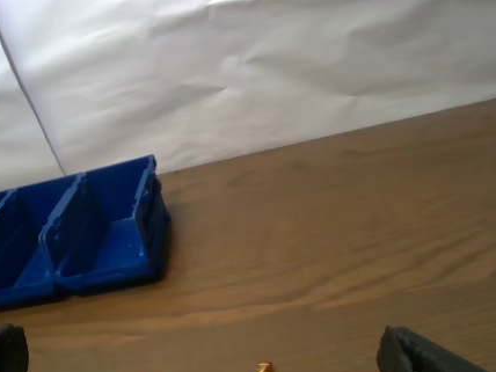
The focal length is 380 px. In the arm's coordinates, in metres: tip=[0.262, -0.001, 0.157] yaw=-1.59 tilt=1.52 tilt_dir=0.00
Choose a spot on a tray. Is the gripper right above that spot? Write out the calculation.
Tray: at (104, 249)
Going straight down, the gripper lands: below the image
Error right in the image: about -0.178 m
Error up in the image: about 0.302 m
Image right, in the arm's axes = (cos(yaw), sin(yaw)) = (cos(-1.59), sin(-1.59)) = (-0.019, -1.000)
Image up, in the arm's axes = (-sin(yaw), cos(yaw)) = (1.000, -0.019)
Move = error right * image right + error up * image up = -0.178 * (-0.019, -1.000) + 0.302 * (1.000, -0.019) = (0.305, 0.172) m
Target = tip + move = (0.262, -0.001) + (0.305, 0.172) = (0.567, 0.171) m
Distance to move = sqrt(0.305^2 + 0.172^2) = 0.350 m
Lined up (within 0.02 m)? 0.350 >= 0.02, so no
